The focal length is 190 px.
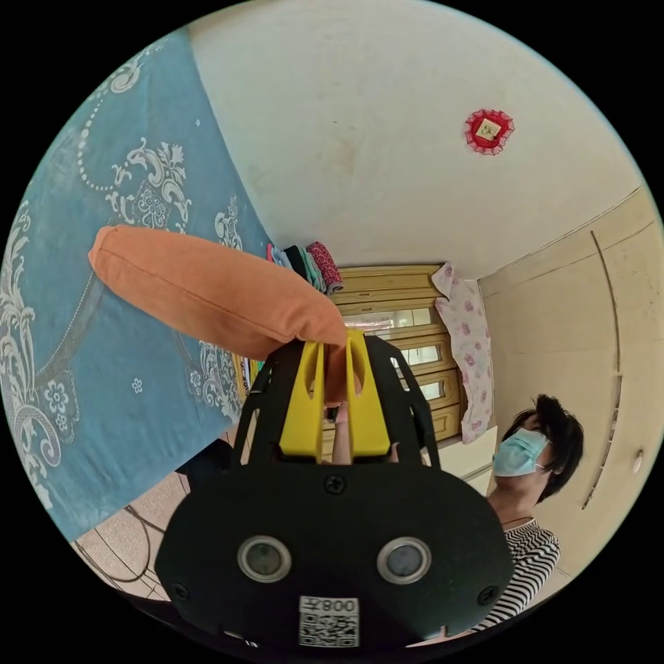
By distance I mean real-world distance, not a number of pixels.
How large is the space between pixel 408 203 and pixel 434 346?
1.518 meters

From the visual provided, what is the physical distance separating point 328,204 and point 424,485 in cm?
133.2

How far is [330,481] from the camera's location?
0.049m

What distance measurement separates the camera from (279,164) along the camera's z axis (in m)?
0.693

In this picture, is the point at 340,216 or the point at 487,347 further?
the point at 487,347

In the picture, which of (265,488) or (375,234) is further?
(375,234)

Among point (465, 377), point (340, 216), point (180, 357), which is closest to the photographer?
point (180, 357)

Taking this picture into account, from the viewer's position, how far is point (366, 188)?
934mm

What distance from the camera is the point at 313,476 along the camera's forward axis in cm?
4.9

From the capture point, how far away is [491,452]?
1.848 meters

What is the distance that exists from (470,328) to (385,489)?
7.943 ft

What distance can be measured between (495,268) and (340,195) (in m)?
2.640

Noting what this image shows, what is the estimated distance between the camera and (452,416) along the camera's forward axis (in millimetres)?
1952

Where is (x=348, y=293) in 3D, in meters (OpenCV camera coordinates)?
(0.143, -0.439, 1.936)

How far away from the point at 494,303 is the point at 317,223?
2909 millimetres

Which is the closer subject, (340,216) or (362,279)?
(340,216)

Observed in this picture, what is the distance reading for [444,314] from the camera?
6.196 ft

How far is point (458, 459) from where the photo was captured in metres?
1.823

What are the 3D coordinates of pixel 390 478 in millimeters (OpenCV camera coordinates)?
(17, 43, 48)

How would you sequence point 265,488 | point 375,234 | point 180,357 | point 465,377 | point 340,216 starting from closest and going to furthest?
point 265,488 → point 180,357 → point 340,216 → point 375,234 → point 465,377

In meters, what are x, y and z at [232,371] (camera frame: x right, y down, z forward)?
(-0.358, 0.122, 0.623)

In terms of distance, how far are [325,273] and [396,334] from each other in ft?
3.413

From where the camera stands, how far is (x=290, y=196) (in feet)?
3.032
